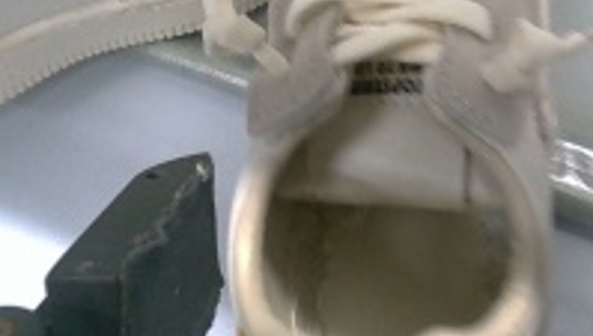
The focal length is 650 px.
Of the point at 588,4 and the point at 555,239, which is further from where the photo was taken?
the point at 588,4

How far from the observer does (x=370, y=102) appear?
0.092 meters

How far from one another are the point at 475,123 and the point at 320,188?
0.023 m

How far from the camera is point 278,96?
0.092 metres

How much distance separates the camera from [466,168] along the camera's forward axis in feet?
0.292

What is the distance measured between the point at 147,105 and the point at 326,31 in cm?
12.1

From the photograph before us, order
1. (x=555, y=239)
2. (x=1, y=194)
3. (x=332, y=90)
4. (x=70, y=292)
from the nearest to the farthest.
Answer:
(x=70, y=292), (x=332, y=90), (x=555, y=239), (x=1, y=194)

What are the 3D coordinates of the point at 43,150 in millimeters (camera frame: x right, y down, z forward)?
(-75, -5, 202)

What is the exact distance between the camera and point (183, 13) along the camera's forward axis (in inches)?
7.49

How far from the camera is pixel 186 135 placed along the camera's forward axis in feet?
0.649

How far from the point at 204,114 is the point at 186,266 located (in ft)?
0.393

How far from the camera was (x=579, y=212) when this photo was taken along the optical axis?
168 millimetres

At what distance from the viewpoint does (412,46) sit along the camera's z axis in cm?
9.1

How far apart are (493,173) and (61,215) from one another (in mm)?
141

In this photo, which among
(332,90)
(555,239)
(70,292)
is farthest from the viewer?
(555,239)

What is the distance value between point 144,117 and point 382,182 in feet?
0.422

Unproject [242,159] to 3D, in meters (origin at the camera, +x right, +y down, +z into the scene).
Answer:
(-0.015, -0.003, 0.191)

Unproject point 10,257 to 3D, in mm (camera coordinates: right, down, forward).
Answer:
(-78, 25, 188)

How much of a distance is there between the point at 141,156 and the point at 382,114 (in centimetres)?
12.0

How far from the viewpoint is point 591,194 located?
0.168 m

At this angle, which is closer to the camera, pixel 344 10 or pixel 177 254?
pixel 177 254

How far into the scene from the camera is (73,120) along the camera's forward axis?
206 millimetres

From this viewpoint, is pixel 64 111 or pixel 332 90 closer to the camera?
pixel 332 90
